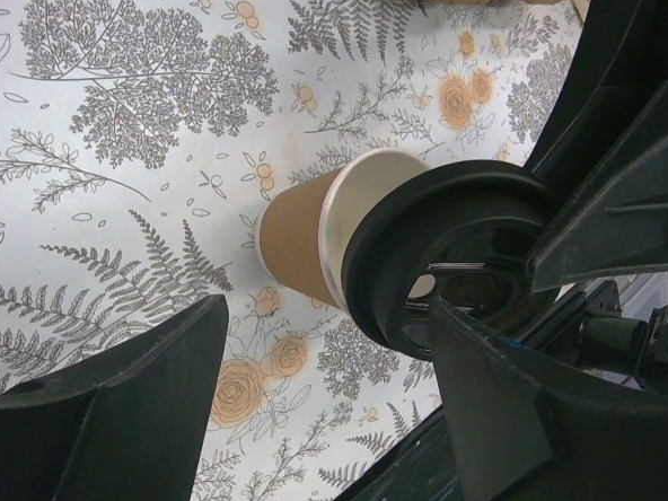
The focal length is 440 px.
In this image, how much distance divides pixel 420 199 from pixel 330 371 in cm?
19.3

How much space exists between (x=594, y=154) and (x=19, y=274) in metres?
0.25

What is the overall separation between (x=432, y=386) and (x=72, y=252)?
28.5 cm

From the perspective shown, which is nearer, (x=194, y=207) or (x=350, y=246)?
(x=350, y=246)

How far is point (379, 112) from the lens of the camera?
328 millimetres

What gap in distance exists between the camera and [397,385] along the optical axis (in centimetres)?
34.5

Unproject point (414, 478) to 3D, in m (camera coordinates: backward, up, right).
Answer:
(-0.364, -0.190, 0.067)

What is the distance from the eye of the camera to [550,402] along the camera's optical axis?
6.8 cm

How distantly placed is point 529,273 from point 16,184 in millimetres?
219

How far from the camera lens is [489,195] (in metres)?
0.14

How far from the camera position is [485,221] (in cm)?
13.9

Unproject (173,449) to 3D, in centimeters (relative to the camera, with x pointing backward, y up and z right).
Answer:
(-10.1, -4.6, -3.7)

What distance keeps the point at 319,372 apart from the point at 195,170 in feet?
0.51

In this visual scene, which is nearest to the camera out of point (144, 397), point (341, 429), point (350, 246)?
point (144, 397)

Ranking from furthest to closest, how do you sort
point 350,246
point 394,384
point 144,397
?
point 394,384
point 350,246
point 144,397

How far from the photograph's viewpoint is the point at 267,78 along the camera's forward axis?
0.896ft

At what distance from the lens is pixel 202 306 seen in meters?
0.13

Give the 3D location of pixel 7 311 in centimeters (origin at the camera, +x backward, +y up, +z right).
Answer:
(-19.7, -2.8, -14.9)

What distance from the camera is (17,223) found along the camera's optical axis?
7.84 inches

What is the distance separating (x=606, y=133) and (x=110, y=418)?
0.594 ft

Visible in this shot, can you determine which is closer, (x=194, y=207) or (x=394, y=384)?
(x=194, y=207)

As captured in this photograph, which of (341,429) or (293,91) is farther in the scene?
(341,429)

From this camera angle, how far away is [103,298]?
221 mm
